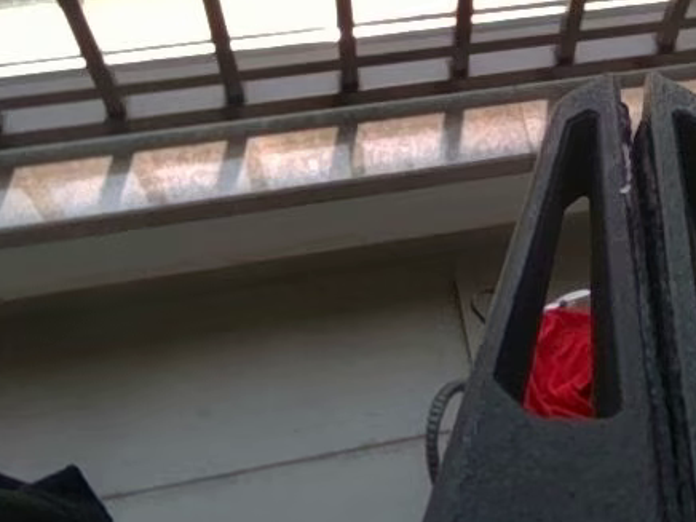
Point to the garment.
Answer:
[561,356]

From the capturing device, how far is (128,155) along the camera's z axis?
1.289 meters

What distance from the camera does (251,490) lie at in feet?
4.667

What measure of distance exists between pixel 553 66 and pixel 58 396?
0.792 metres

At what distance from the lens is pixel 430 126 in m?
1.289

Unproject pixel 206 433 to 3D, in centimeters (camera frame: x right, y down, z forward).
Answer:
(-18.1, 22.5, 145.7)

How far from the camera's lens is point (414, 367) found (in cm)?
146.8

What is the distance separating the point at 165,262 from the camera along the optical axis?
55.50 inches

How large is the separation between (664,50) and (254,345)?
0.690 m

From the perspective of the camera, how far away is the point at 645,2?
1267mm

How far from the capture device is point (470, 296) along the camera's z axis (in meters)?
1.486

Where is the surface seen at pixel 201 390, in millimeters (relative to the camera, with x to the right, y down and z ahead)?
(-191, 171, 1481)

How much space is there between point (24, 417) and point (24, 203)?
35.1cm

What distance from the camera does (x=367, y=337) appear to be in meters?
1.490

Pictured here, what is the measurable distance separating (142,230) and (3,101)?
0.720 ft
